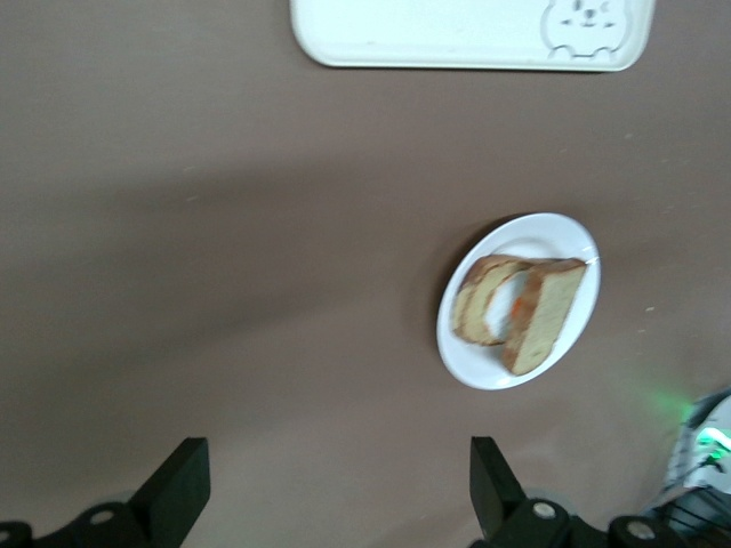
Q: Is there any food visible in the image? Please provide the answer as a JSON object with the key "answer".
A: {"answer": "yes"}
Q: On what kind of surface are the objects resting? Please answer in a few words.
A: A plain, brownish-grey surface
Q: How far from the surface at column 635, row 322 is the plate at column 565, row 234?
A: 25.4 cm.
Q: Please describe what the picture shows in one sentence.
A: The picture, viewed from above, shows a white plate holding slices that resemble bread or cake on a brownish-grey surface, with part of a white tray bearing an animal drawing at the top and dark gripper fingers at the bottom.
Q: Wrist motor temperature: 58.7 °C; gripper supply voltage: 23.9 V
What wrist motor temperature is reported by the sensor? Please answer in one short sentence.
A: The reported wrist motor temperature is 58.7 °C.
